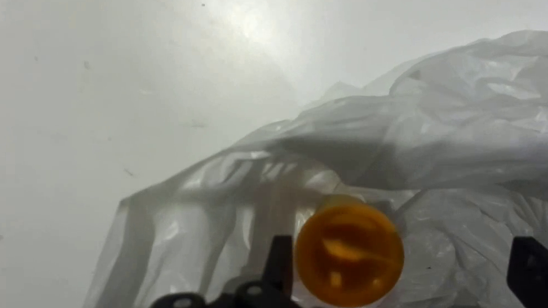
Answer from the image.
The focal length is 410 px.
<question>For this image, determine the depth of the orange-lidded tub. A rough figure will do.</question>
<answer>Depth: 0.19m.</answer>
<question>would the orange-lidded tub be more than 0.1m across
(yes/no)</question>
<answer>no</answer>
